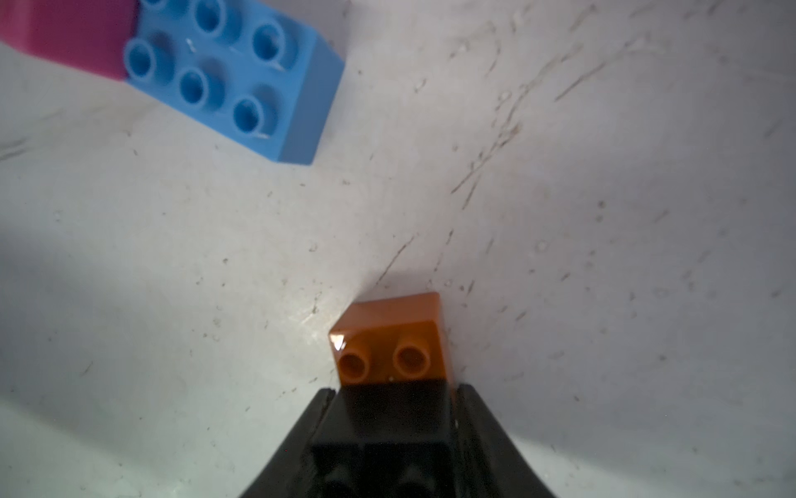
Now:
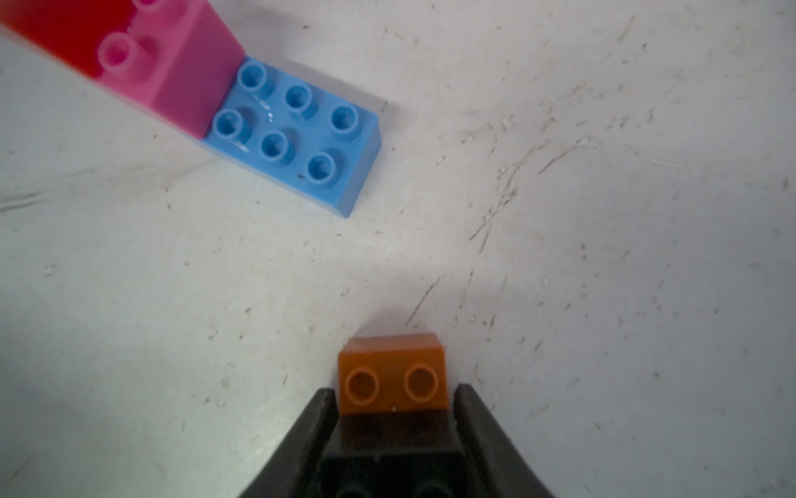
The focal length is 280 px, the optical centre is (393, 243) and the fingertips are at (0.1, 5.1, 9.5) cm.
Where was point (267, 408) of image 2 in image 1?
[254, 346]
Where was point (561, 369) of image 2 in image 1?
[545, 341]
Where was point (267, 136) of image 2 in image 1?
[184, 75]
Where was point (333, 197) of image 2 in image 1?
[271, 150]
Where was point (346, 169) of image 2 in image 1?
[283, 112]
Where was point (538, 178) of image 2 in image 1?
[554, 107]
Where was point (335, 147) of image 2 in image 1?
[267, 83]
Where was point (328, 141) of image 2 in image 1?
[259, 74]
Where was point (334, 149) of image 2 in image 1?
[265, 86]
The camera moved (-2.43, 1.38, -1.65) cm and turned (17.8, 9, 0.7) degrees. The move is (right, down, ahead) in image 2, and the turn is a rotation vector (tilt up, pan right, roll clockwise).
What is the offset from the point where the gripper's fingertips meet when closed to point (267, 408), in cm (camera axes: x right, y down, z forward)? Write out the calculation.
Match in image 1: (254, 346)
Lens distortion: small
Without the rotation = (254, 346) rotated by (-17.8, -9, -0.7) degrees = (158, 485)
Parallax in x = 158 − 267 = -109 px
Pixels from centre = 158 − 393 = -235 px
Depth = (focal length × move right − pixels from centre × move ahead) ÷ parallax = (280 × (-2.43) − (-235) × (-1.65)) ÷ (-109) = (-680.4 − 387.75) ÷ (-109) = -1068.15 ÷ (-109) = 9.8 cm
Right of the camera ≈ -4.4 cm
Down from the camera ≈ 5.4 cm
Offset = (right, down, depth) − fingertips = (-4.4, 5.4, 9.8) − (0.1, 5.1, 9.5) = (-4.5, 0.3, 0.3) cm
Would the fingertips close on that exact spot? maybe
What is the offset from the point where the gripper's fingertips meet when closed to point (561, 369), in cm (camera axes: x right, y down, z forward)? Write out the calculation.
Match in image 1: (545, 341)
Lens distortion: small
Without the rotation = (545, 341) rotated by (-17.8, -9, -0.7) degrees = (514, 440)
Parallax in y = 440 − 369 = 71 px
Pixels from centre = 440 − 243 = 197 px
Depth = (focal length × move down − pixels from centre × move ahead) ÷ parallax = (280 × 1.38 − 197 × (-1.65)) ÷ 71 = (386.4 − (-325.05)) ÷ 71 = 711.45 ÷ 71 = 10.0 cm
Right of the camera ≈ 6.0 cm
Down from the camera ≈ 4.2 cm
Offset = (right, down, depth) − fingertips = (6.0, 4.2, 10.0) − (0.1, 5.1, 9.5) = (5.9, -0.9, 0.5) cm
Would the fingertips close on that exact spot? no
